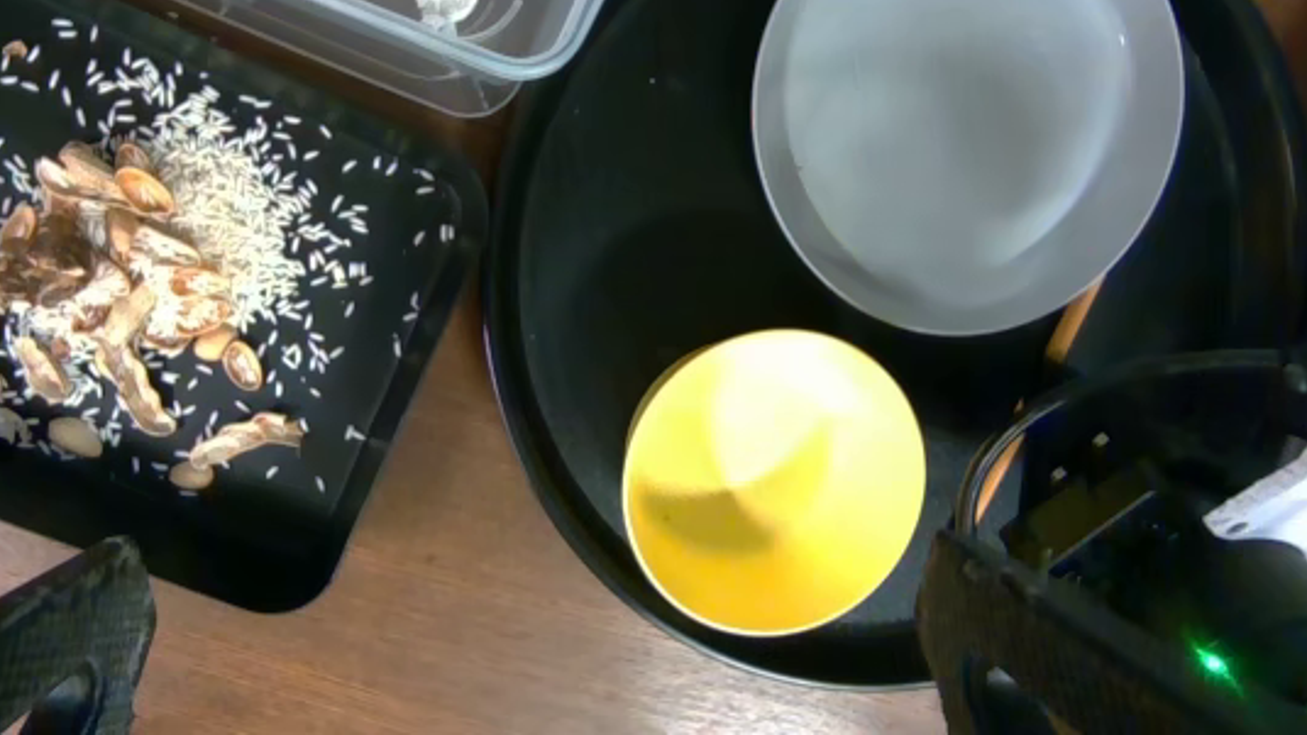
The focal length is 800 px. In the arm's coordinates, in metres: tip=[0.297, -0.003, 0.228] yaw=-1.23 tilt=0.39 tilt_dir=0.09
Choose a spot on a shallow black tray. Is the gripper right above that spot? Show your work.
Shallow black tray: at (243, 540)
Spot straight below the gripper: (483, 335)
Gap right in the picture: about -0.097 m
Gap up in the picture: about -0.086 m
Picture right, in the arm's axes = (cos(yaw), sin(yaw)) = (cos(-1.23), sin(-1.23)) = (0.334, -0.942)
Picture up, in the arm's axes = (-sin(yaw), cos(yaw)) = (0.942, 0.334)
Move = gap right * picture right + gap up * picture up = -0.097 * (0.334, -0.942) + (-0.086) * (0.942, 0.334) = (-0.113, 0.063) m
Goal = tip + move = (0.297, -0.003) + (-0.113, 0.063) = (0.184, 0.060) m
Length of the move = sqrt((-0.113)^2 + 0.063^2) = 0.129 m
Lined up (within 0.02 m)? 0.129 >= 0.02, so no
